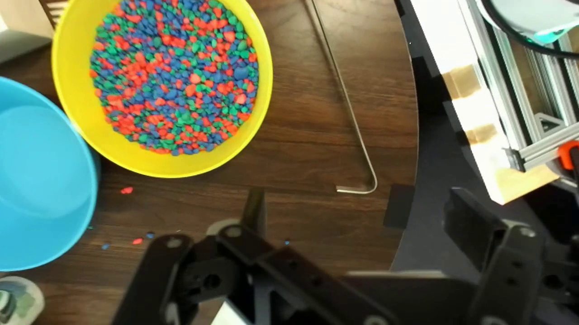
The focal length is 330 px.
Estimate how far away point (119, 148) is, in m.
0.290
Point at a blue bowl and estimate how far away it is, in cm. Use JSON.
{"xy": [45, 171], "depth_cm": 34.2}
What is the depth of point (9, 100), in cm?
30.6
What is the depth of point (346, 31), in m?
0.326
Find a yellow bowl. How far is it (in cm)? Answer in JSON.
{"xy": [78, 90], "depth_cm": 27.8}
